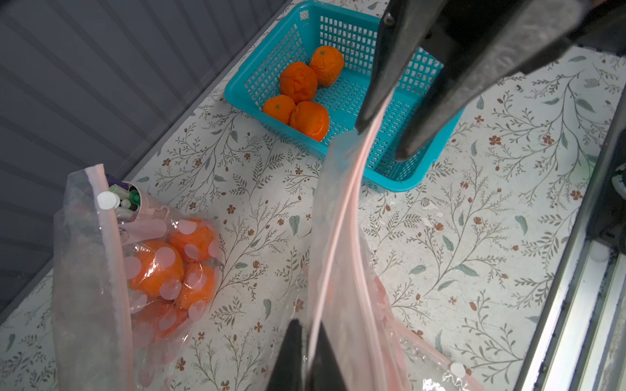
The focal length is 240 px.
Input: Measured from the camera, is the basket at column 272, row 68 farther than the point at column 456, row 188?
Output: Yes
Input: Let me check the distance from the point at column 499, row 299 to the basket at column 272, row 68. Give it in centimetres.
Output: Around 51.1 cm
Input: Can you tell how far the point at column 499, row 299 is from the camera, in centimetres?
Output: Around 34.8 cm
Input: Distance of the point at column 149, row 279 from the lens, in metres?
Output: Around 0.304 m
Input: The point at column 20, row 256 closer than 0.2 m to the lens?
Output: No
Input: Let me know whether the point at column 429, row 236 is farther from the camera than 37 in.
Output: No
